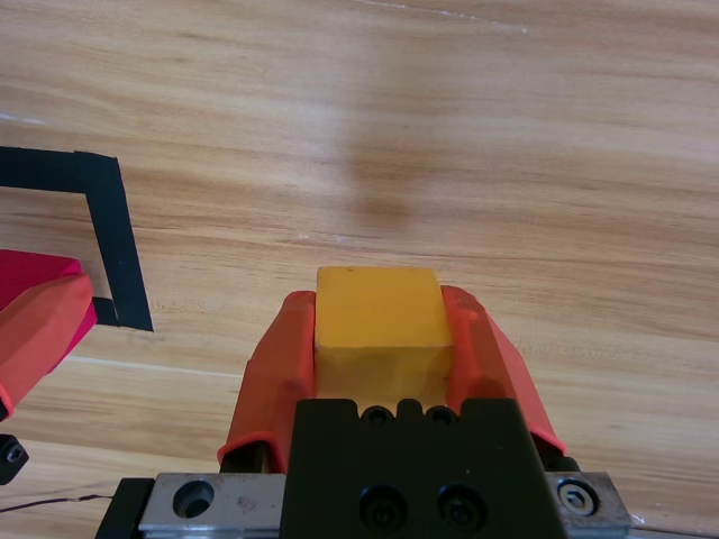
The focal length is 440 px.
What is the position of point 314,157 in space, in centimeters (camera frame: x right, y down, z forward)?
(-2.0, -5.3, 19.2)

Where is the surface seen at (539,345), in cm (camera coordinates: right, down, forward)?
(9.9, 3.6, 24.0)

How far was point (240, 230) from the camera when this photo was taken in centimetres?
21.4

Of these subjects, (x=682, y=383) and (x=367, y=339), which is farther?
(x=682, y=383)

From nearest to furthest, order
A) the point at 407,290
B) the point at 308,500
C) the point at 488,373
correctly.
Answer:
the point at 308,500
the point at 488,373
the point at 407,290

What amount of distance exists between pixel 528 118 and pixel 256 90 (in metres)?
0.111

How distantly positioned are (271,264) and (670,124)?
185mm

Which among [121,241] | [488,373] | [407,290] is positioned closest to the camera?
[488,373]

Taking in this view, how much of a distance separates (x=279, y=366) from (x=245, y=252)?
0.125m

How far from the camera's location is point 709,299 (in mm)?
217

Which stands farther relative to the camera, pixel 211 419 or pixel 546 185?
pixel 211 419

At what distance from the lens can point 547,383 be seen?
254 mm

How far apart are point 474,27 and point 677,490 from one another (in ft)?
1.073

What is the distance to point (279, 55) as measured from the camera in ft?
0.561

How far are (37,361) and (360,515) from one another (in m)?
0.164

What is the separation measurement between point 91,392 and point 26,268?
0.408 feet

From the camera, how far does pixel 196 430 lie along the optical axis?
0.299 metres

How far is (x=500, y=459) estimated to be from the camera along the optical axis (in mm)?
71

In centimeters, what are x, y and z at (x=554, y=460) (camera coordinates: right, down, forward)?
(3.9, 3.7, 8.8)

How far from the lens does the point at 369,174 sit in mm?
195

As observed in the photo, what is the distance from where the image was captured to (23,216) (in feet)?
0.716

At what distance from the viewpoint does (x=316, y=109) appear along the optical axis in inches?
7.14

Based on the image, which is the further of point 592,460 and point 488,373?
point 592,460
